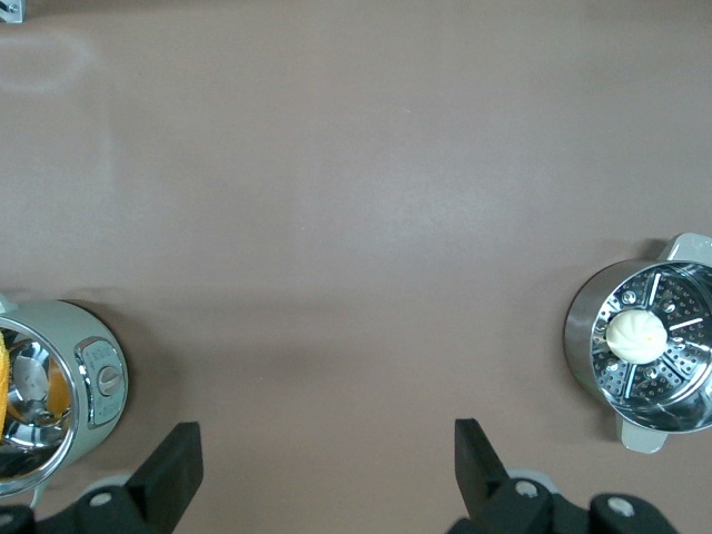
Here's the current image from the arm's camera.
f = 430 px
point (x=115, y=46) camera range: 63.7 centimetres
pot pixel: (x=95, y=384)
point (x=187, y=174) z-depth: 64.7 centimetres
